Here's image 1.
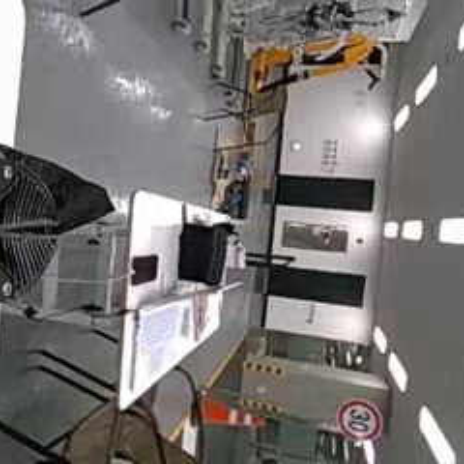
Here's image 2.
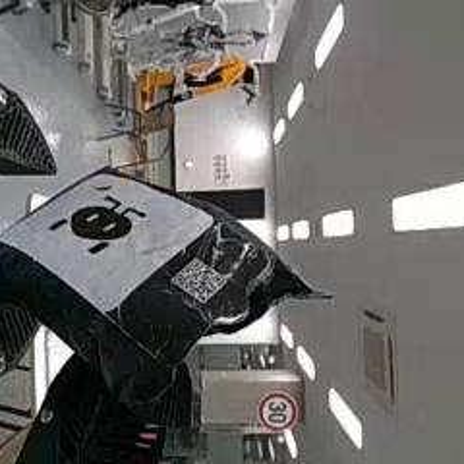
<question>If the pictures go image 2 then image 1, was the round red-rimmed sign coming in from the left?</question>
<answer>yes</answer>
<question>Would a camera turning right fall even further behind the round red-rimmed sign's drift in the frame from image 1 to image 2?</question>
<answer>yes</answer>
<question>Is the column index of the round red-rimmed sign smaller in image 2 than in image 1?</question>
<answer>yes</answer>
